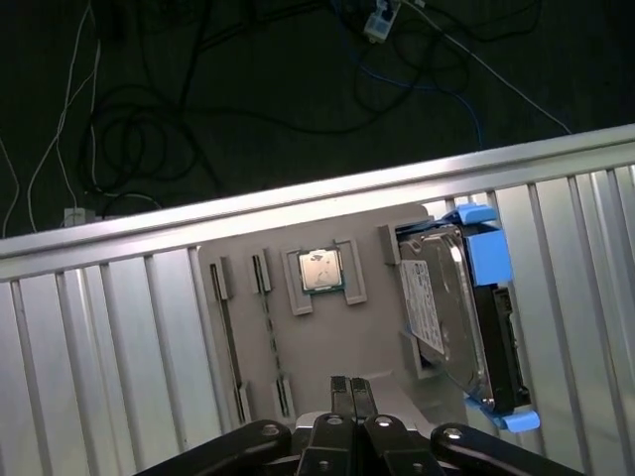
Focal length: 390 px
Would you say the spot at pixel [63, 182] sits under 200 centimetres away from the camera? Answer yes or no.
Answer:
Yes.
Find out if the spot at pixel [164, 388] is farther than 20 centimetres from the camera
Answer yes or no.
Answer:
Yes.
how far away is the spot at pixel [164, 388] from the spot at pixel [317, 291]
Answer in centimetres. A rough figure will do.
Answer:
About 16 centimetres.
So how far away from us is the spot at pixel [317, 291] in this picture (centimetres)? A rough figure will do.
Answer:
About 33 centimetres.
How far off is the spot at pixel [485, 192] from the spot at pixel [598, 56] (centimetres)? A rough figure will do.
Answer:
About 118 centimetres.
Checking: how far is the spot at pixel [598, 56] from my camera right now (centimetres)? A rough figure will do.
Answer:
About 116 centimetres.
